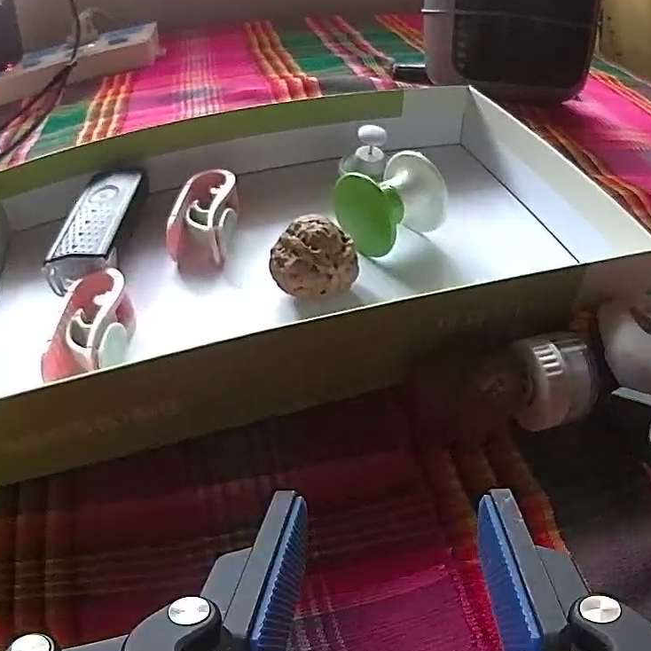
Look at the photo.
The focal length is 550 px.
(1) What's the walnut near 310,257's width? Tell me briefly.
Solution: Roughly 2.8 centimeters.
(2) For this image, determine the depth of the walnut near 310,257. Tell me briefly.
Solution: Approximately 16.7 centimeters.
